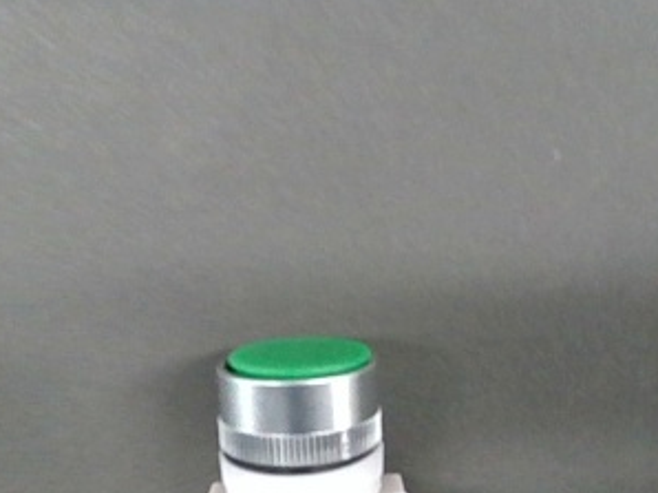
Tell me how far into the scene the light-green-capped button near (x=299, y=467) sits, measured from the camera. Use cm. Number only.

13.8

